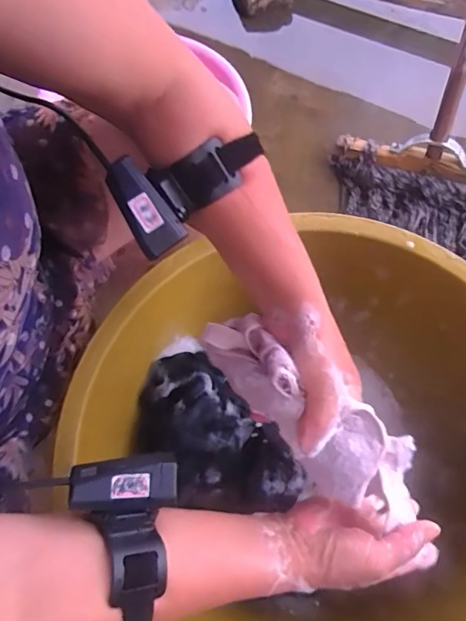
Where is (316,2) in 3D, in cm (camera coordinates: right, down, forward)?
(19.8, -72.6, 112.5)

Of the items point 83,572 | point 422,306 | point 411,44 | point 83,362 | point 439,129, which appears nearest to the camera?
point 83,572

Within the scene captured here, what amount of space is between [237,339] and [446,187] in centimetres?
62.4

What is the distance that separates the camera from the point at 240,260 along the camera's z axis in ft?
1.152

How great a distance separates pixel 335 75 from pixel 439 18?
0.961 ft

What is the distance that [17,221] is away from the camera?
0.777 ft

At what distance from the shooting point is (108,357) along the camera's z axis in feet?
1.689

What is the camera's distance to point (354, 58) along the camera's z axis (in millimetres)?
1141

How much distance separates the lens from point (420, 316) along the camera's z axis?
549 millimetres

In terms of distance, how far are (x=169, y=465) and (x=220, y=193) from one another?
189mm

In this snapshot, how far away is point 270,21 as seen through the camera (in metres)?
1.008

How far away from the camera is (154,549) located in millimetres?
305

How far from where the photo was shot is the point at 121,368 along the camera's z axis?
52.7cm

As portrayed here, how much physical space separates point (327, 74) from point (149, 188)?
1.034 metres

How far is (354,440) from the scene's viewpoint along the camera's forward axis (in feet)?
1.141

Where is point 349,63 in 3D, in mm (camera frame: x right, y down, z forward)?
(281, -596, 1151)

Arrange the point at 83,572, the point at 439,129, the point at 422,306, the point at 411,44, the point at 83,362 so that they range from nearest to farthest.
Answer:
the point at 83,572 → the point at 83,362 → the point at 422,306 → the point at 439,129 → the point at 411,44

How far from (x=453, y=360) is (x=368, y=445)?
10.13 inches

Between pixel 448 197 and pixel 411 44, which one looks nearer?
pixel 448 197

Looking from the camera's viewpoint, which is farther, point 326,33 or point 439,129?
point 326,33

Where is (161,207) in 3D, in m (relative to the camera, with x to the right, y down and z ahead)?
(-0.049, -0.071, 0.330)

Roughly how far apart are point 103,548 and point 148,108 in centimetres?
28.1

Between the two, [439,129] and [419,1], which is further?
[419,1]
